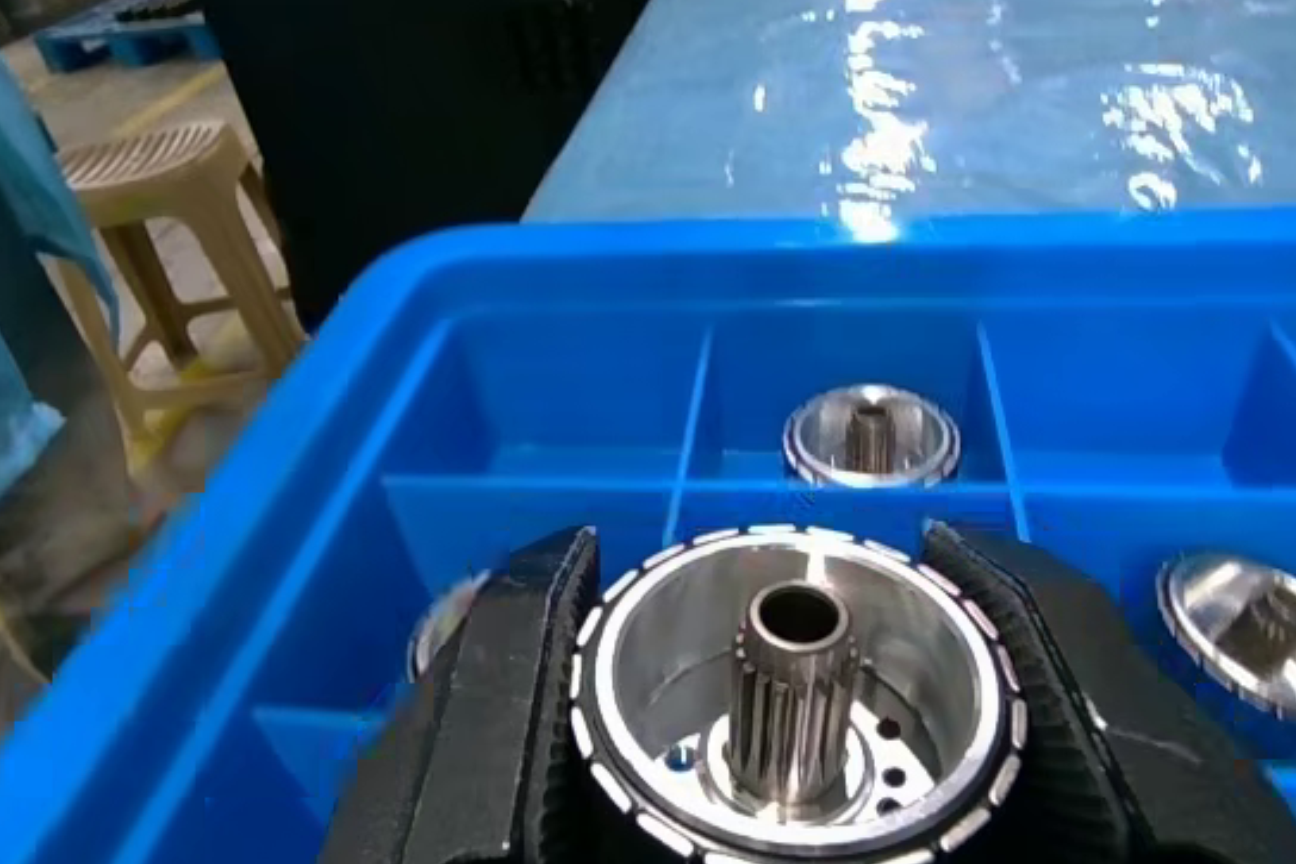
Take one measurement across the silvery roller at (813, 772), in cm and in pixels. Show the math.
Actual size ~ 3.2 cm
Edge pixels: (589, 772), (1018, 772)
Size in pixels = 1018 - 589 = 429 px
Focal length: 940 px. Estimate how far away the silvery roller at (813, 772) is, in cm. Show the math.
Distance from the camera = focal length * actual size / size in pixels = 940 * 3.2 / 429 = 7.0 cm
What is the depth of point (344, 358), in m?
0.17
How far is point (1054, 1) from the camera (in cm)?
48.6
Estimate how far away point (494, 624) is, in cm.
7.6
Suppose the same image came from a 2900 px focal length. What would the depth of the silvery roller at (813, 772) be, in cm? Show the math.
Distance from the camera = focal length * actual size / size in pixels = 2900 * 3.2 / 429 = 21.6 cm
